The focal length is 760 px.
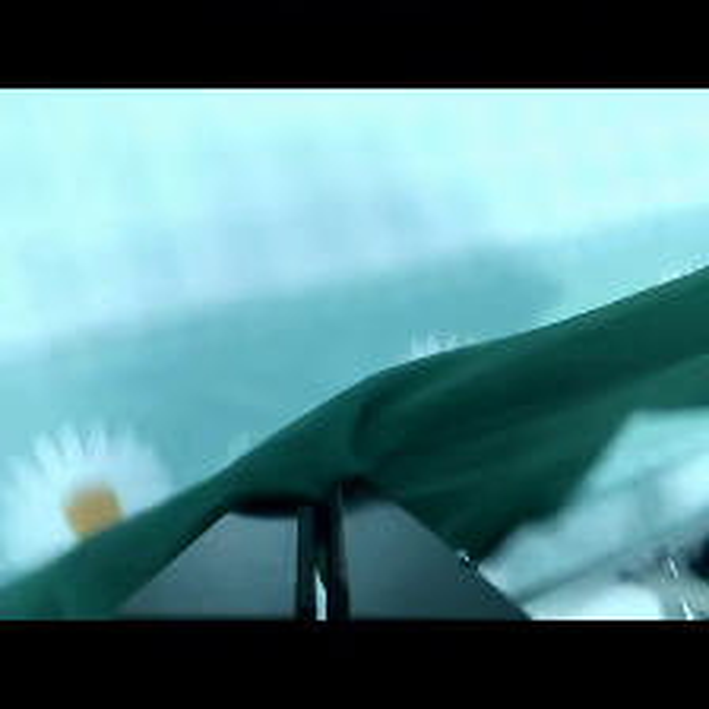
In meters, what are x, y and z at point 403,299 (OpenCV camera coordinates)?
(0.064, -0.059, 0.661)

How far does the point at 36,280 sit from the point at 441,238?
0.349 metres

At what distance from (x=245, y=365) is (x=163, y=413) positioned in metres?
0.075

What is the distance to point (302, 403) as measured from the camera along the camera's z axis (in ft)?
1.978

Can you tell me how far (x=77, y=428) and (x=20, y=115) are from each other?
0.801ft

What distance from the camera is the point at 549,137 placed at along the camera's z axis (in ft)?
2.554

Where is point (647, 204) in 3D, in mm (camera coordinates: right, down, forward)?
(336, -173, 806)

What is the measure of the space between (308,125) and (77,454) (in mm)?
350

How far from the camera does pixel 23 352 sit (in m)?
0.532

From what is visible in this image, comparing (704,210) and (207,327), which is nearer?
(207,327)

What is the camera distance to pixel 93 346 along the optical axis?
551 millimetres

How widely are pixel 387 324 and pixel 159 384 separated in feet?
0.661

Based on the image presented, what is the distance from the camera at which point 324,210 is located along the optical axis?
0.655 meters

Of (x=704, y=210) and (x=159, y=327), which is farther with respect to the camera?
(x=704, y=210)

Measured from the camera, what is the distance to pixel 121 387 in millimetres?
551

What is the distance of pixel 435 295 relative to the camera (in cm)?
67.4

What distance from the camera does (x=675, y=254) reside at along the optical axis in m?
0.802

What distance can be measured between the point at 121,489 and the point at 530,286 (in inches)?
16.33

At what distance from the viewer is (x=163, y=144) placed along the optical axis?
61.6 cm

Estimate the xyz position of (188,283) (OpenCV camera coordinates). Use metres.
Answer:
(-0.110, -0.065, 0.592)
